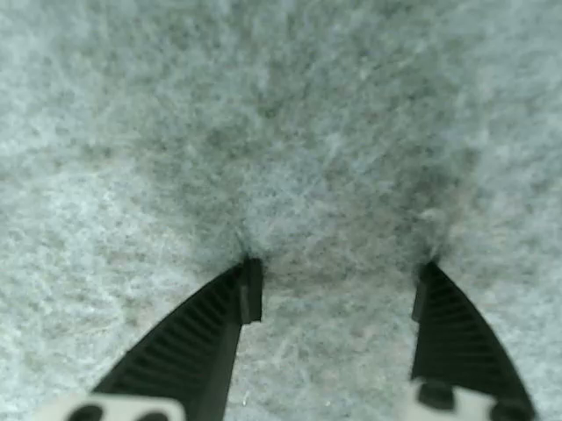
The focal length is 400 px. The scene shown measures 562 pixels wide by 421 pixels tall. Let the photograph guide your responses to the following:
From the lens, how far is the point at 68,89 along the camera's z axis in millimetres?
104

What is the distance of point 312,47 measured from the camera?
0.098m

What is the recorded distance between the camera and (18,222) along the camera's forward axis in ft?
0.416

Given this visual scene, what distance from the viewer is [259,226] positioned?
0.418 feet

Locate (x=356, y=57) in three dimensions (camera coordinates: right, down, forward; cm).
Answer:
(1.9, -3.8, 9.9)

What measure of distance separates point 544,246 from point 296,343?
0.093 metres

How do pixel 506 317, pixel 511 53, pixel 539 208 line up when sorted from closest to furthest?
1. pixel 511 53
2. pixel 539 208
3. pixel 506 317

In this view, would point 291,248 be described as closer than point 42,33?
No

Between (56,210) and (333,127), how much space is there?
0.089 metres

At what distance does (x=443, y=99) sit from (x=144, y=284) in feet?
0.371

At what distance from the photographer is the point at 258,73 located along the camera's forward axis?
10.2cm

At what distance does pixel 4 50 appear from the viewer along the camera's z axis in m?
0.099

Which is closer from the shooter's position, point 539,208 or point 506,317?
point 539,208

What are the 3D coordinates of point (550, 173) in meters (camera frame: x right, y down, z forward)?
(0.077, -0.011, 0.113)

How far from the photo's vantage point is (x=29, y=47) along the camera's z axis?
99mm

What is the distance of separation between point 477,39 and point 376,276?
78mm

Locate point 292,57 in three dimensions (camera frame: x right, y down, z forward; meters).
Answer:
(0.003, -0.039, 0.099)

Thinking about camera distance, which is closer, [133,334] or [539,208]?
[539,208]

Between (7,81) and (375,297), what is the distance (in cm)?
13.0

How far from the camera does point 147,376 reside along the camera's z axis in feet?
0.279

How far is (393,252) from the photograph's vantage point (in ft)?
0.432

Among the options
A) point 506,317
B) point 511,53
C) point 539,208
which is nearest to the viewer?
point 511,53
